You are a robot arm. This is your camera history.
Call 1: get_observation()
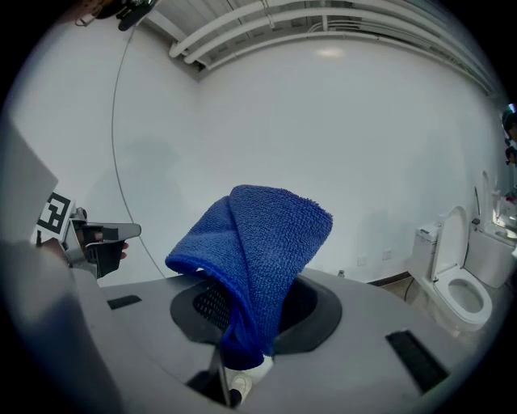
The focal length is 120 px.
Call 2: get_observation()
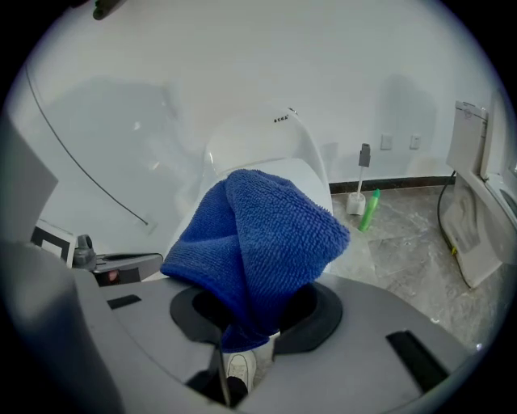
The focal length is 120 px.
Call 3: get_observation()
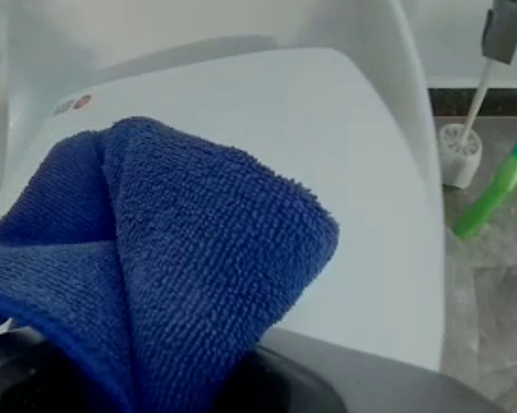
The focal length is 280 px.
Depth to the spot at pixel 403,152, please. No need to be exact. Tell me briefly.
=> Approximately 0.18 m.
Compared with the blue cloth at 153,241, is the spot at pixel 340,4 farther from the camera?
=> yep
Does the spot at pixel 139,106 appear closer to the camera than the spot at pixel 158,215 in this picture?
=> nope
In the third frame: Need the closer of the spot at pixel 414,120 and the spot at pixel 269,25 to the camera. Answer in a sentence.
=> It looks like the spot at pixel 414,120 is nearer.
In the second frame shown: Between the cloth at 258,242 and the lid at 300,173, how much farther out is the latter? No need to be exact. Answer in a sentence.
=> The lid at 300,173 is 0.22 m farther back.
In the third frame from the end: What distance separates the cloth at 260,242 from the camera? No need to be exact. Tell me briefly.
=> Somewhere near 0.08 m.
